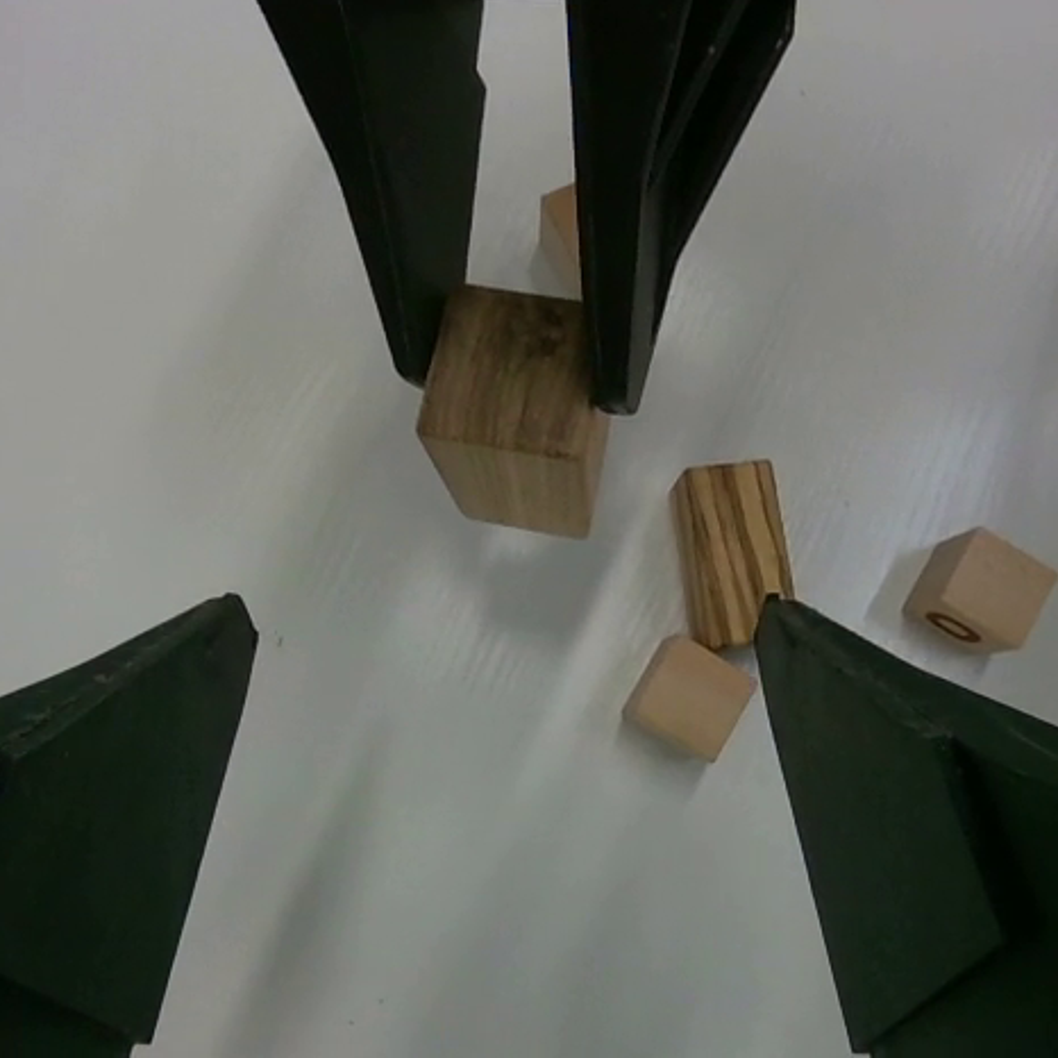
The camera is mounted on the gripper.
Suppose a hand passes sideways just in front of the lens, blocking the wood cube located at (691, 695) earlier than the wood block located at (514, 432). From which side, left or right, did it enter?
right

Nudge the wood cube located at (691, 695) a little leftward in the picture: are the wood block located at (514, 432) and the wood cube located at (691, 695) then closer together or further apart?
closer together

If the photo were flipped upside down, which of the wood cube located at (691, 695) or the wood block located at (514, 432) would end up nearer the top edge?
the wood cube

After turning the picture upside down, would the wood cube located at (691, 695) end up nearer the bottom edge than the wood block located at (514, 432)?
no

